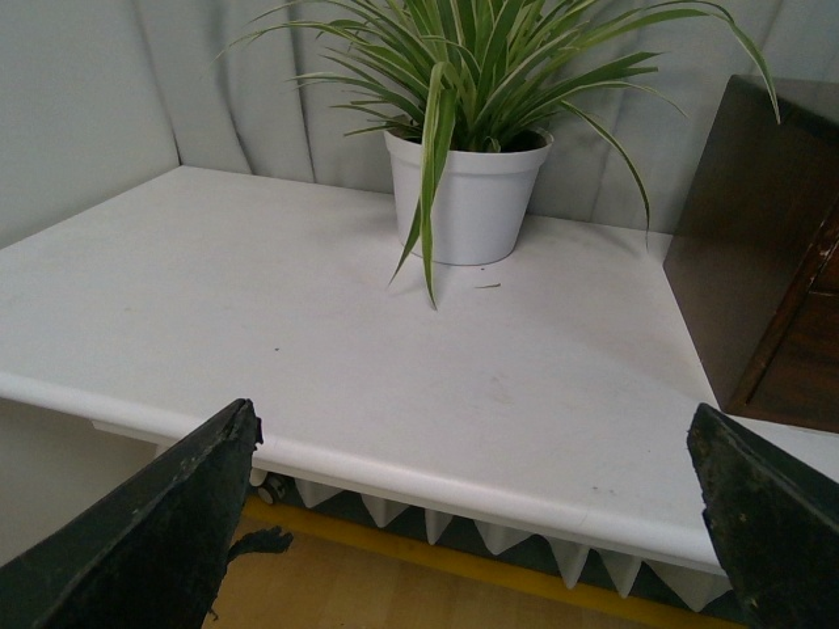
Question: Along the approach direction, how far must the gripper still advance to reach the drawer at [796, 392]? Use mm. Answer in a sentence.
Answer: Depth-wise, along the approach, the drawer at [796, 392] lies in front of the fingers by 217 millimetres.

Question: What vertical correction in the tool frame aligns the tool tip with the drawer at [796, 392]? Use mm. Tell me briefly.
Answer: The gripper should go 163 millimetres down.

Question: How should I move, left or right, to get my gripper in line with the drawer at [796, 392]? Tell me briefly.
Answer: Measured against the claw, the drawer at [796, 392] lies right.

